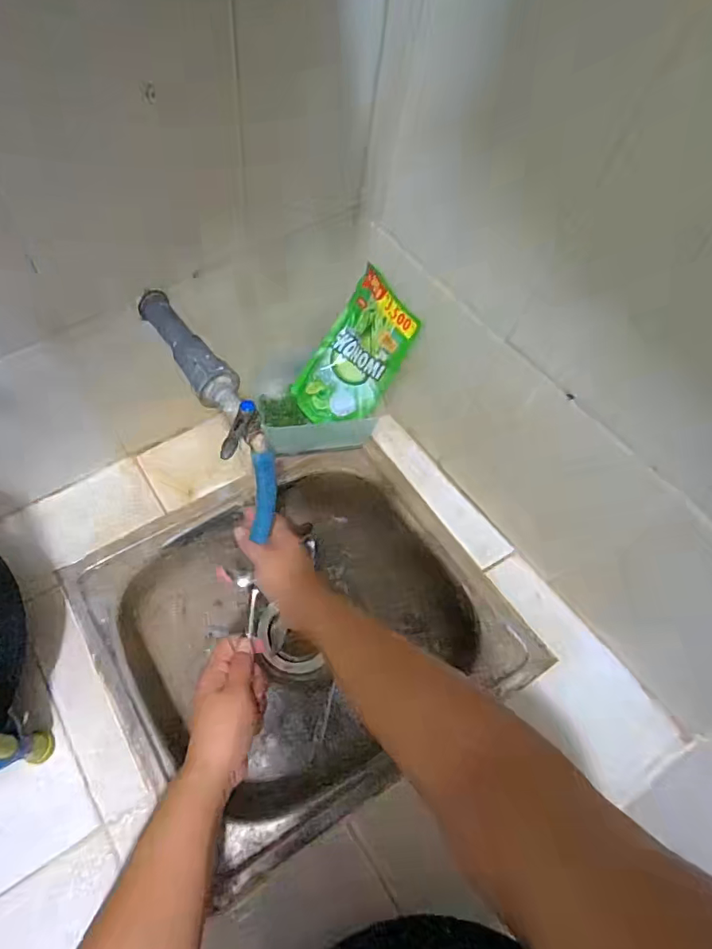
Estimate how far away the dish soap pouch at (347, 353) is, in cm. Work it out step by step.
Edge pixels: (393, 291), (310, 423)
Actual span: about 18.9 cm
Apparent span = sqrt((393 - 310)^2 + (423 - 291)^2) = 156 px
Focal length: about 500 px
Depth = focal length * actual span / apparent span = 500 * 18.9 / 156 = 60.6 cm
